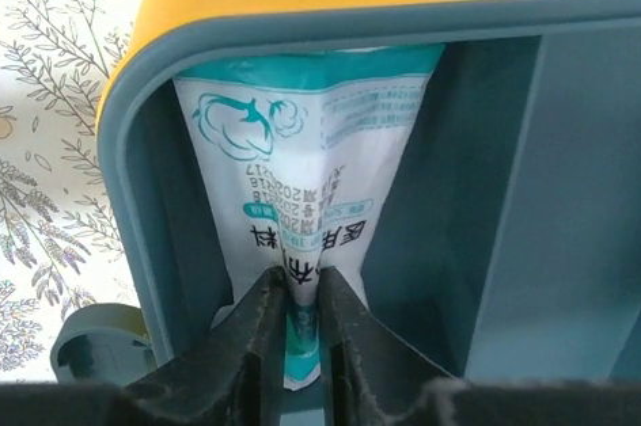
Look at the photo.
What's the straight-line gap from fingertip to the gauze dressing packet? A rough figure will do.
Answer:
It's 5 cm.
